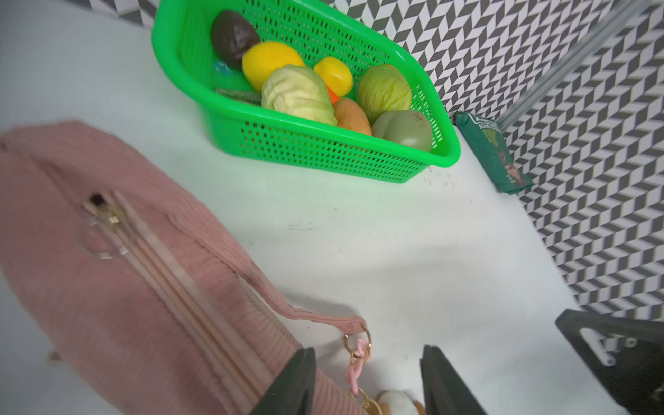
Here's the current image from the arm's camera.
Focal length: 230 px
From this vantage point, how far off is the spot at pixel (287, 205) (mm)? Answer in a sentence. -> Seen from the camera, the spot at pixel (287, 205) lies at a depth of 294 mm.
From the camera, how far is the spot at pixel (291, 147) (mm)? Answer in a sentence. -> From where the picture was taken, the spot at pixel (291, 147) is about 282 mm away.
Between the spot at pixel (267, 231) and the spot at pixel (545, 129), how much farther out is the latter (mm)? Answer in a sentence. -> The spot at pixel (545, 129) sits deeper in the scene than the spot at pixel (267, 231), by 391 mm.
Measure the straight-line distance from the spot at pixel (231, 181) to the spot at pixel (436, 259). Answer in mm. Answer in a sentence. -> The Euclidean distance from the spot at pixel (231, 181) to the spot at pixel (436, 259) measures 314 mm.
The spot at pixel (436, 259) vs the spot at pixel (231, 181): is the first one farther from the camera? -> yes
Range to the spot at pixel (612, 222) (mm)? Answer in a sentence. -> The spot at pixel (612, 222) sits 558 mm from the camera.
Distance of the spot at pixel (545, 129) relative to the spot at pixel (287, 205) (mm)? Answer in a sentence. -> The spot at pixel (287, 205) and the spot at pixel (545, 129) are 773 mm apart.
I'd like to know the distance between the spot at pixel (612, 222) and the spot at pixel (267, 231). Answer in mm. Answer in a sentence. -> A straight line from the spot at pixel (612, 222) to the spot at pixel (267, 231) would be 795 mm long.
